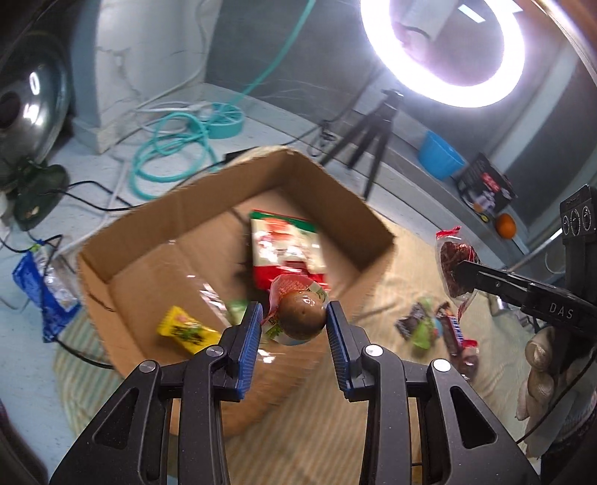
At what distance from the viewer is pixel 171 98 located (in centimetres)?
36.7

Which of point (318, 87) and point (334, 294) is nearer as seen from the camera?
point (334, 294)

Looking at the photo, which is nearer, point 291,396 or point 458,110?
point 291,396

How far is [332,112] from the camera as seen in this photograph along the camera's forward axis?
0.404m

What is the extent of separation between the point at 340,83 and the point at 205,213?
1.180 feet

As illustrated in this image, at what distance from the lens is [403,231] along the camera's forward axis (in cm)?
35.6

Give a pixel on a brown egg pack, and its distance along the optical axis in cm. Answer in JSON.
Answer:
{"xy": [300, 316], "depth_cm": 10.5}

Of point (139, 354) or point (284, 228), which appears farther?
point (284, 228)

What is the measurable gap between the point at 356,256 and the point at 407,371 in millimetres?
206

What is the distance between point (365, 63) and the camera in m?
0.305

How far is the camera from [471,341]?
0.239m

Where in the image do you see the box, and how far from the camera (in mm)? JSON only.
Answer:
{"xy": [149, 238], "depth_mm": 179}

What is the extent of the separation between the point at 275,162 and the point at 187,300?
0.176 meters

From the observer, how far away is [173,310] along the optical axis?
0.163 m

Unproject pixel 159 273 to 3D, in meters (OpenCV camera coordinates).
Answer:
(-0.124, 0.023, 0.185)

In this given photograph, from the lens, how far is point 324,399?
179mm

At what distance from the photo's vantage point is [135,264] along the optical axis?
0.585ft

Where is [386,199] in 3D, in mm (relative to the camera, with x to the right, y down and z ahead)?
(193, -102, 446)

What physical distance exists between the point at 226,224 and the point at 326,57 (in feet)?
1.216
